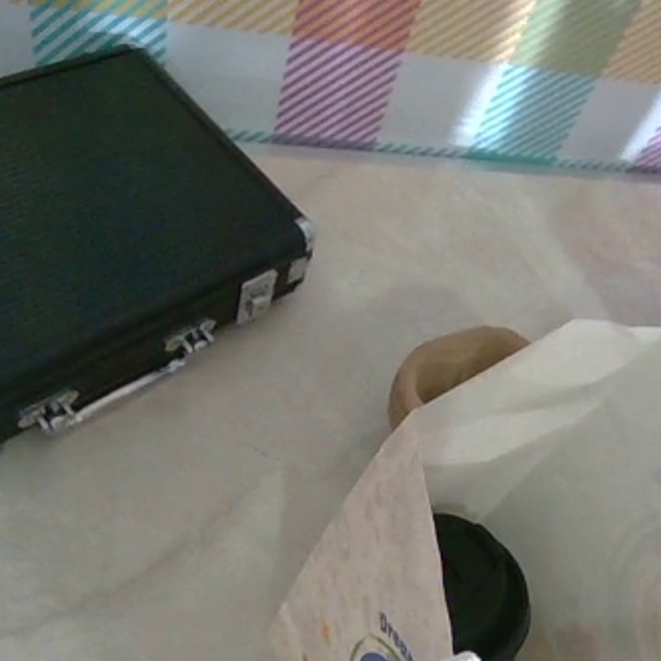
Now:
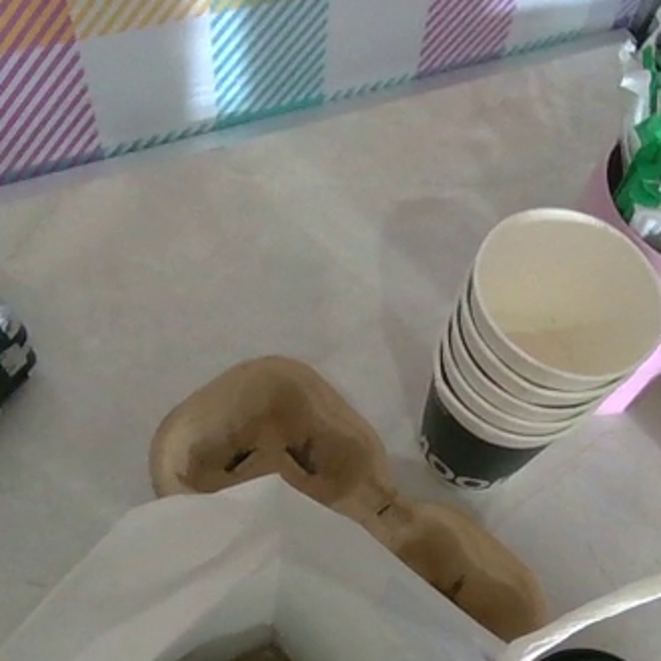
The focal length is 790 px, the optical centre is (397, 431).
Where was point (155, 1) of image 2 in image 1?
[474, 41]
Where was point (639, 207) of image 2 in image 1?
out of view
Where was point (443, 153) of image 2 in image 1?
[644, 232]
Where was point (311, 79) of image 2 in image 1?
[553, 142]
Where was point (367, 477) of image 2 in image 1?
hidden
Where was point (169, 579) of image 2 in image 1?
[552, 390]
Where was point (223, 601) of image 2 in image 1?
[536, 444]
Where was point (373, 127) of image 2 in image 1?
[592, 195]
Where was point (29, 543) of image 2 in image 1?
[260, 418]
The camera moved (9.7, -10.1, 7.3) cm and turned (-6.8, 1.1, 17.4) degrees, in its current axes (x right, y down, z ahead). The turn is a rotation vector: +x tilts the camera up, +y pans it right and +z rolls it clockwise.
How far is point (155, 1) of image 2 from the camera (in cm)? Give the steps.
Match in image 1: (474, 41)
Lens distortion: small
Without the rotation = (474, 41) rotated by (6.8, -1.1, -17.4) degrees = (321, -85)
Disparity in x = 321 - 155 = 166 px
Pixels from centre = 321 - 397 = -76 px
Depth = (focal length · move right - pixels from centre · move ahead) / disparity = (790 · 9.7 - (-76) · 7.3) / 166 = (7663 - (-554.8)) / 166 = 8217.8 / 166 = 49.5 cm
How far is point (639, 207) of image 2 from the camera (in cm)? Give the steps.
Match in image 1: out of view, so can't triangulate
Depth by eye ≈ 34.8 cm
